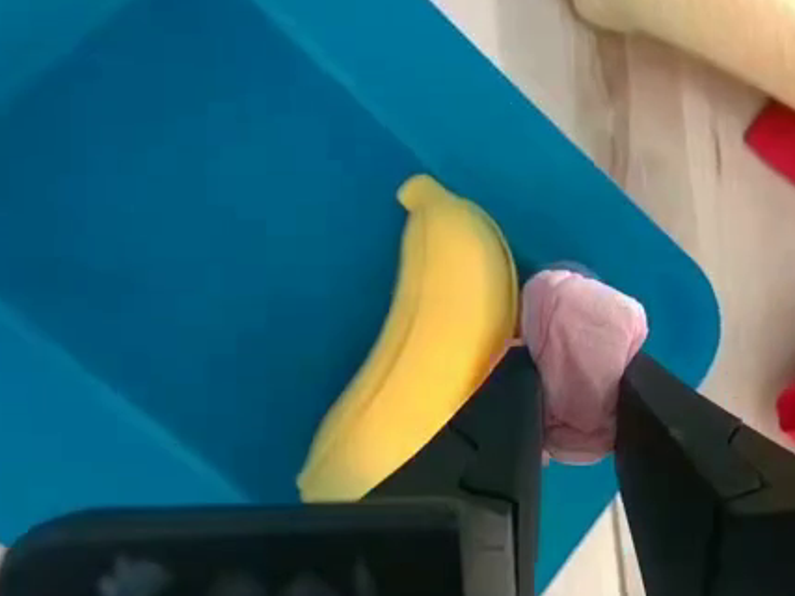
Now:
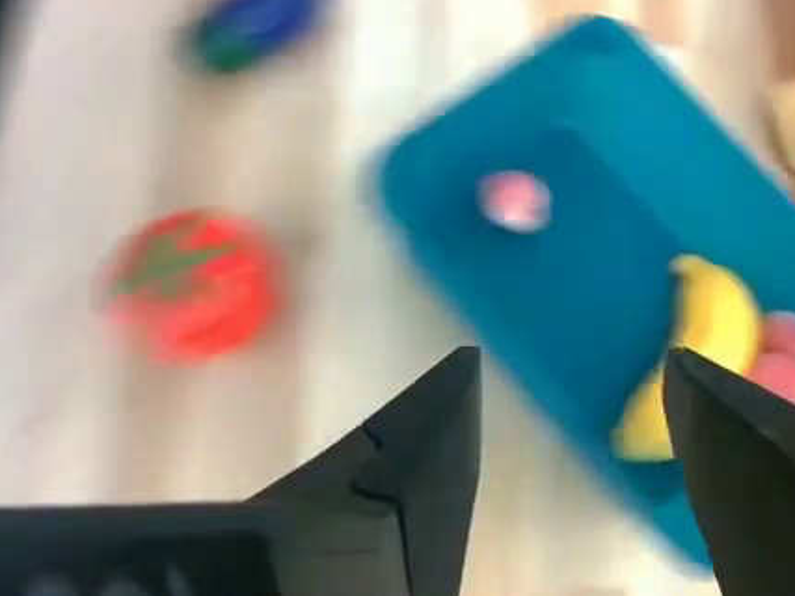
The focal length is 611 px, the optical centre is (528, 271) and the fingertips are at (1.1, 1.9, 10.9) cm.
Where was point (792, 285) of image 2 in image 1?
[559, 222]
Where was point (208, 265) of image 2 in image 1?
out of view
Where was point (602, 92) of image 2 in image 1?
out of view
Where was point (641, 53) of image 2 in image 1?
out of view
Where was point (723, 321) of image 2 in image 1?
[461, 282]
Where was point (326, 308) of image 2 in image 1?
out of view
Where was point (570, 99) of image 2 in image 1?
out of view
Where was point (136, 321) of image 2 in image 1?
out of view
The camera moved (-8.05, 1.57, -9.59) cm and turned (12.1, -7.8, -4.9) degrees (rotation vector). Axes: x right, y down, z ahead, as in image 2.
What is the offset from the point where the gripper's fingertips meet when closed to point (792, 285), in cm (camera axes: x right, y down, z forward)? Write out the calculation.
Same point in image 1: (559, 222)
Lens distortion: small
With the camera's turn undone = (559, 222) rotated by (-12.1, 7.8, 4.9) degrees = (643, 358)
Parallax in x = 643 - 792 = -149 px
Pixels from centre = 643 - 528 = 115 px
Depth = (focal length * move right - pixels from centre * move ahead) / parallax = (611 * (-8.05) - 115 * (-9.59)) / (-149) = (-4918.55 - (-1102.85)) / (-149) = -3815.7 / (-149) = 25.6 cm
Right of the camera = (x - centre x) * depth / focal length = (792 - 528) * 25.6 / 611 = 11.1 cm
Down from the camera = (y - centre y) * depth / focal length = (285 - 271) * 25.6 / 611 = 0.6 cm
From the fingertips = (right, down, depth) - fingertips = (11.1, 0.6, 25.6) - (1.1, 1.9, 10.9) = (10.0, -1.3, 14.7) cm
Between the fingers? no
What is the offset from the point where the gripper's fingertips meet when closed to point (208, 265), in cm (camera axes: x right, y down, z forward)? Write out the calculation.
Same point in image 1: out of view, so can't triangulate
Depth by eye ~ 20.8 cm
Right of the camera = (x - centre x) * depth / focal length = (208 - 528) * 20.8 / 611 = -10.9 cm
Down from the camera = (y - centre y) * depth / focal length = (265 - 271) * 20.8 / 611 = -0.2 cm
From the fingertips = (right, down, depth) - fingertips = (-10.9, -0.2, 20.8) - (1.1, 1.9, 10.9) = (-12.0, -2.1, 9.9) cm
Between the fingers? no
